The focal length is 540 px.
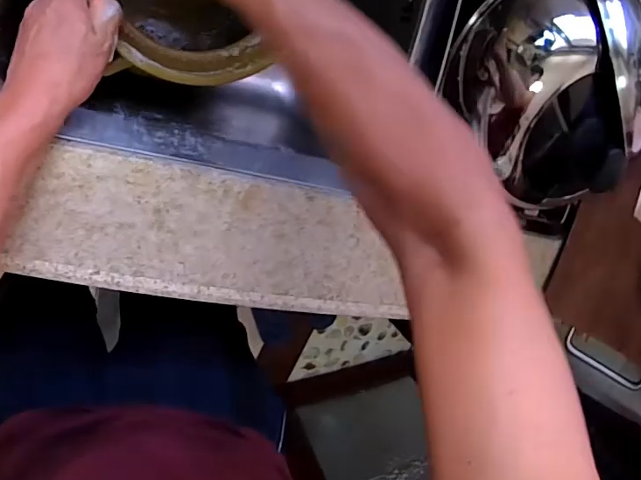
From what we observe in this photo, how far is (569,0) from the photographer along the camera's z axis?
1.516 ft

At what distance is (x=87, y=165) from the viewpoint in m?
0.360

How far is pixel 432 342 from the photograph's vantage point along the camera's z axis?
0.867 ft

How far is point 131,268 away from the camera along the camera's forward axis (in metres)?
0.415

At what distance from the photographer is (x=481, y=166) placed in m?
0.294

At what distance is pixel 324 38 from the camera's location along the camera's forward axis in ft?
0.973

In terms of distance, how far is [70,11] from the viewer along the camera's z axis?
31.7 cm

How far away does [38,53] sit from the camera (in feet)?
0.995

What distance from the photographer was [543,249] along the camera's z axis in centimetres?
64.3
